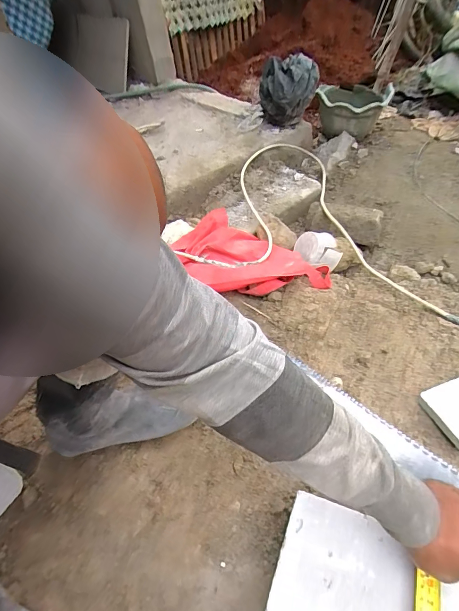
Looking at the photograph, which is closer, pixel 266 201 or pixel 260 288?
pixel 260 288

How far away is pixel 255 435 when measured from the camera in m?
0.304

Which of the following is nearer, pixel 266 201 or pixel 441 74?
pixel 266 201

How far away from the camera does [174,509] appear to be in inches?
20.38

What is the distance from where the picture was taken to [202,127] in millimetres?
1361

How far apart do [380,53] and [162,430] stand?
1.862 meters

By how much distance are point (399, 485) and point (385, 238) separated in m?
0.814

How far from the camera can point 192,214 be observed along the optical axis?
1.090 meters

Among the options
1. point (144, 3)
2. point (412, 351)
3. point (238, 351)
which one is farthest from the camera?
point (144, 3)

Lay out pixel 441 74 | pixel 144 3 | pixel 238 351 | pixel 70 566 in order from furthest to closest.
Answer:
pixel 144 3, pixel 441 74, pixel 70 566, pixel 238 351

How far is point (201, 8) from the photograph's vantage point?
5.977 feet

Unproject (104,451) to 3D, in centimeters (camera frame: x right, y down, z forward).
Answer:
(-19.8, 23.1, 56.9)

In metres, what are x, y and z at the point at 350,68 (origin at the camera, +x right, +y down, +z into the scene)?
(0.517, -1.010, 1.531)

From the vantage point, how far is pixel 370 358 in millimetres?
707

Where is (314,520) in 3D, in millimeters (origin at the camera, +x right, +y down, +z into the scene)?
(102, 259, 433)

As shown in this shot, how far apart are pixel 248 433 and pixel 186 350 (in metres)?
0.099

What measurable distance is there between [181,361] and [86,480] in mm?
393

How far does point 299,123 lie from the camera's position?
120.5cm

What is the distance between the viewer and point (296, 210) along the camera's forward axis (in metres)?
1.051

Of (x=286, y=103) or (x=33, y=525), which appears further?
(x=286, y=103)

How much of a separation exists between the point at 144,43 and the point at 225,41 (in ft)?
2.599

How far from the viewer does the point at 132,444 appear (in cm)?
57.2
